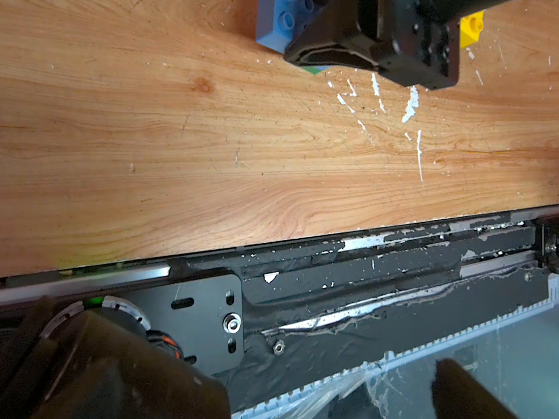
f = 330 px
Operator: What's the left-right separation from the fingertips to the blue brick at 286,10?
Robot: Right: 9 mm
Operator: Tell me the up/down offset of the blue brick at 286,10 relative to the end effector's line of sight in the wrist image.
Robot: Up: 89 mm
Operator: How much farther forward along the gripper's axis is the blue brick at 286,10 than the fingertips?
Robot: About 191 mm
